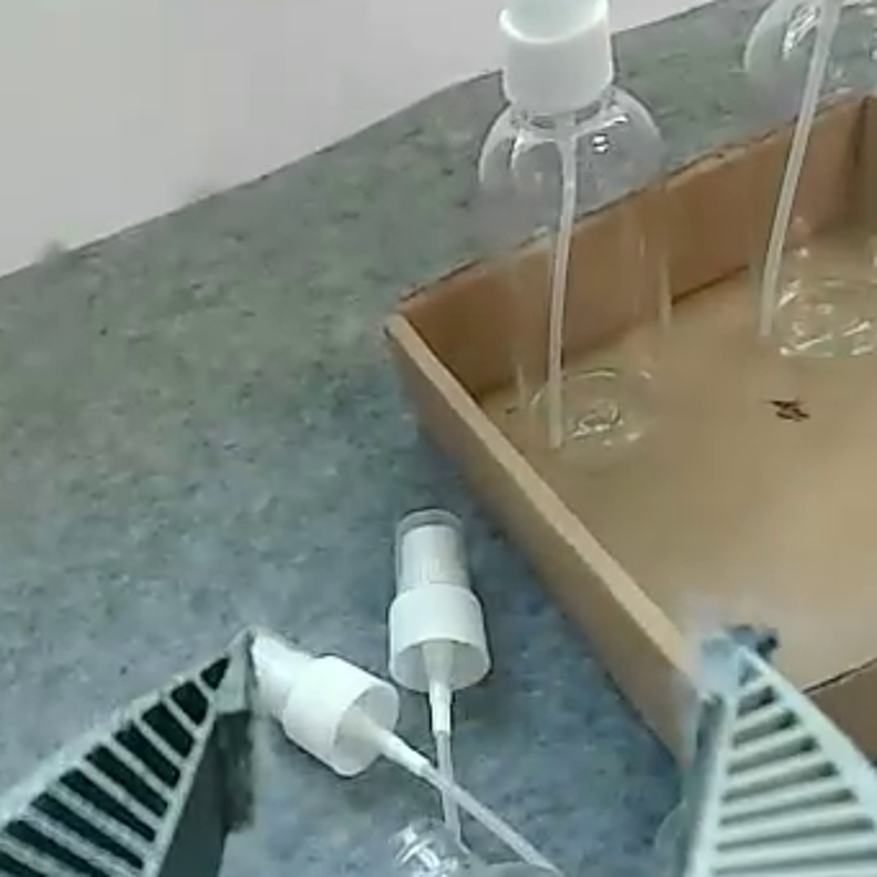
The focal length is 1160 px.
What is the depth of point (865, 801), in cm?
9.6
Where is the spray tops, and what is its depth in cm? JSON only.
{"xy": [327, 705], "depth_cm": 25.9}
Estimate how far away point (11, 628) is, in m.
0.331
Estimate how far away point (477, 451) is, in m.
0.282
